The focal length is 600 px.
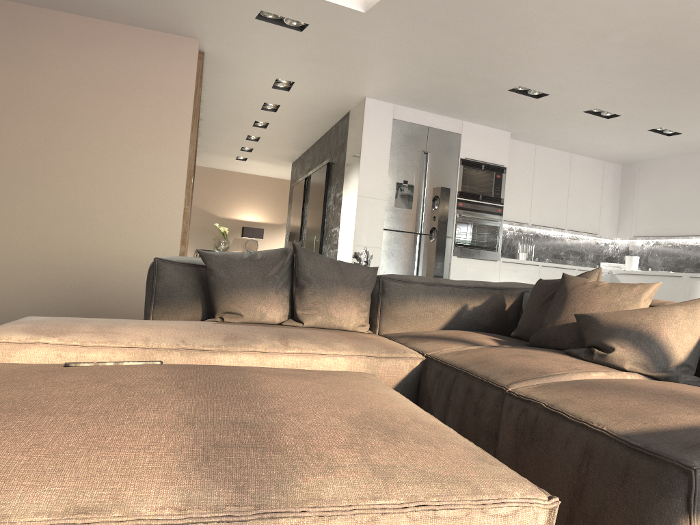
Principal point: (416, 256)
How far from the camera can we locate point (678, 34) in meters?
4.13

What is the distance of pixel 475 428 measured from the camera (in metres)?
1.85

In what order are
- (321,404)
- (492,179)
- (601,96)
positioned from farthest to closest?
1. (492,179)
2. (601,96)
3. (321,404)

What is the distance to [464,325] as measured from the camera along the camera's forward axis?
10.4 feet

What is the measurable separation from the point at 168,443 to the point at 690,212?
25.0ft

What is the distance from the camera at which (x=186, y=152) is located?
496cm

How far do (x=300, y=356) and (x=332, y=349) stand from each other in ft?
0.42

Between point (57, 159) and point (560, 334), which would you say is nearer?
point (560, 334)

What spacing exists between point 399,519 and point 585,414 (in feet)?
2.54

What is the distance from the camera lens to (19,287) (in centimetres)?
454

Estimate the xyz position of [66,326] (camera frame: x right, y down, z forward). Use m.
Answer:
(-1.24, 0.25, 2.13)

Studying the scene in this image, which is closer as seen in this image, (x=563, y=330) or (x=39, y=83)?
(x=563, y=330)

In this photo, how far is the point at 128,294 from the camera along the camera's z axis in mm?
4800

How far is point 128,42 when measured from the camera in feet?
15.8

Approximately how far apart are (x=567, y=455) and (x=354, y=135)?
18.1ft

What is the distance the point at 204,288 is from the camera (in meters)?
2.75

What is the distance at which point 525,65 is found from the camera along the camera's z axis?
195 inches

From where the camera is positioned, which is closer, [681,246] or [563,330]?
[563,330]

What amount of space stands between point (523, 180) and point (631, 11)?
3.79 metres

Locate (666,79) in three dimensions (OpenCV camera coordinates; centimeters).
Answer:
(208, -147, 501)

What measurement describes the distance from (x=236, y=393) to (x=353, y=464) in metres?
0.35

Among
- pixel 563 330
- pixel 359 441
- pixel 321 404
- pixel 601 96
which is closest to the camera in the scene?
pixel 359 441

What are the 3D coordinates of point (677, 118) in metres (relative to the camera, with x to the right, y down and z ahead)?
(2.64, -1.39, 6.06)
